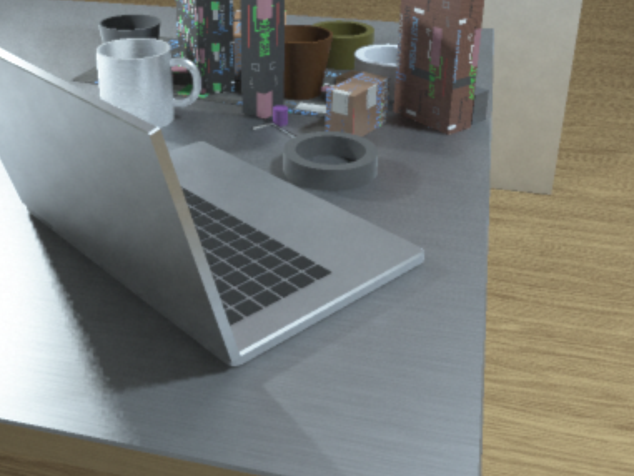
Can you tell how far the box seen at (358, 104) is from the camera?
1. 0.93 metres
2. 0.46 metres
1

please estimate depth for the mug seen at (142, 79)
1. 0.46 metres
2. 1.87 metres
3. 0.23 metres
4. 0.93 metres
4

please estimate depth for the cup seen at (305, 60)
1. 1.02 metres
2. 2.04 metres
1

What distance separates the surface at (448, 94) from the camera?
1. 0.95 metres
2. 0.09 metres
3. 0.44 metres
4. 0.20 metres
1

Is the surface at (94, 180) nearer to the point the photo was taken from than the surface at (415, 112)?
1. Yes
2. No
1

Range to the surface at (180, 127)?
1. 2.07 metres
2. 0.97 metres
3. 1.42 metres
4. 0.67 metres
2

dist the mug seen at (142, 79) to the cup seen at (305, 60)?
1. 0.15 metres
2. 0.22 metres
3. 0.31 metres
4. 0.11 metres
2

